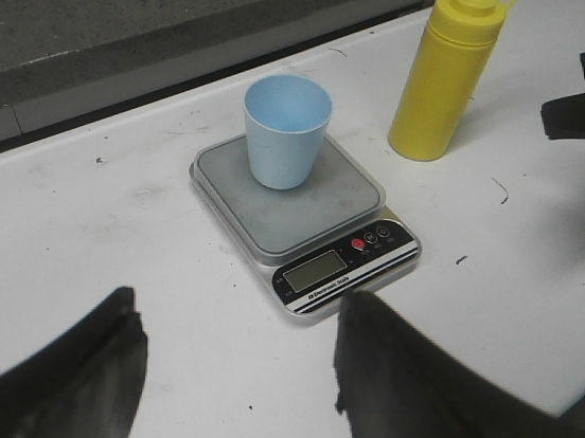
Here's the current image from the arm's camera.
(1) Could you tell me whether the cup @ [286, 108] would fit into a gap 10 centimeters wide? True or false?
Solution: true
